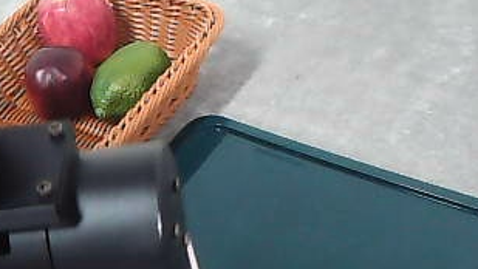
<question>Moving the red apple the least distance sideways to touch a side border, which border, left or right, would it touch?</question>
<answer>left</answer>
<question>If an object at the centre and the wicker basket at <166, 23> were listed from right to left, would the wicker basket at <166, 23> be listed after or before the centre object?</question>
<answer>after</answer>
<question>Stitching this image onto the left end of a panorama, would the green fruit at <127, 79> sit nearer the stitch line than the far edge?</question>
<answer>no</answer>
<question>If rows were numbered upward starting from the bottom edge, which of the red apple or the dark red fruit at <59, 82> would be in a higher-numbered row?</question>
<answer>the red apple</answer>
